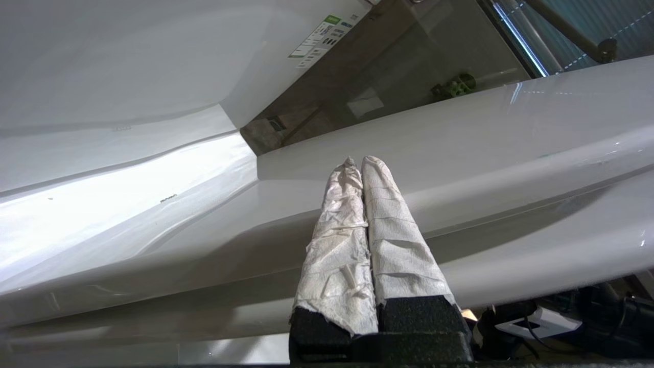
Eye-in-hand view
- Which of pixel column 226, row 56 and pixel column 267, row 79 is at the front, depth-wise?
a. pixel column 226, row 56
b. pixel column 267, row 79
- a
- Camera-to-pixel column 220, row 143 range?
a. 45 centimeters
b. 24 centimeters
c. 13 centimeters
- a
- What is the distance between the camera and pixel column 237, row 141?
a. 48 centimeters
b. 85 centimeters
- a
